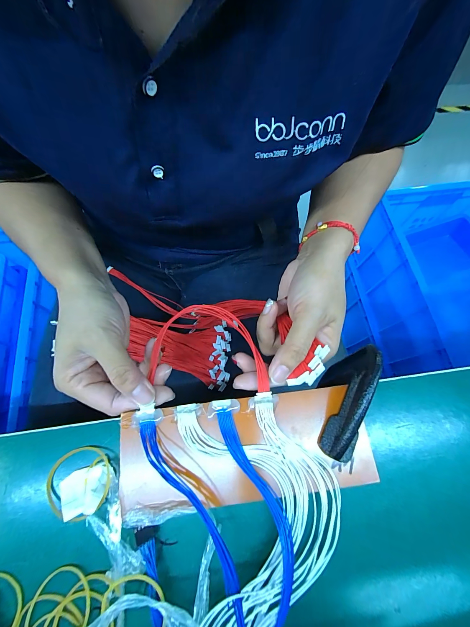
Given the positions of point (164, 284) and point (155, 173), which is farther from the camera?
point (164, 284)

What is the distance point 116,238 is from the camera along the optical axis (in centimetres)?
33.4

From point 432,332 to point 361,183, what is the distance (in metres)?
0.45

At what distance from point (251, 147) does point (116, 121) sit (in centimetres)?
10.2

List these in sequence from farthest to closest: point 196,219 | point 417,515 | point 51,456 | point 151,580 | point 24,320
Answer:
point 24,320 → point 417,515 → point 196,219 → point 51,456 → point 151,580

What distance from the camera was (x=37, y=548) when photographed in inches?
7.24

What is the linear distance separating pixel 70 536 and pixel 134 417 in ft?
0.30

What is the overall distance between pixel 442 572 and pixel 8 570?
415 millimetres

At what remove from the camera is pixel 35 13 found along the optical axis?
148 mm

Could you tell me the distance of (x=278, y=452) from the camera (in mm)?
197

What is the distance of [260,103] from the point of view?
184 mm

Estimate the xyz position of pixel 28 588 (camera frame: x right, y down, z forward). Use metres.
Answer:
(-0.142, 0.189, 0.175)

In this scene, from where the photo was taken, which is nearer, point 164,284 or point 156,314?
point 156,314

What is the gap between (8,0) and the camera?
14.4 centimetres

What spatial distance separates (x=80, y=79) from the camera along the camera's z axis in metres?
0.17

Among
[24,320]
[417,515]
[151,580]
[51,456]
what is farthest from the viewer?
[24,320]

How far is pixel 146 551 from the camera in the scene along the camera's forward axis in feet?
0.58

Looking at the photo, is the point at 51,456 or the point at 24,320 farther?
the point at 24,320

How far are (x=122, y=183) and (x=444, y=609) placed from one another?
534 millimetres

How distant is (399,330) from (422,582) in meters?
0.53

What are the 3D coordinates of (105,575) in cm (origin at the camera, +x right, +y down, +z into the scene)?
(-9.0, 18.1, 17.7)

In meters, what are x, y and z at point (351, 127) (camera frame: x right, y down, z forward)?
(0.097, -0.154, 0.212)

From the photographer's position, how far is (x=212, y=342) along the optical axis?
0.33 meters
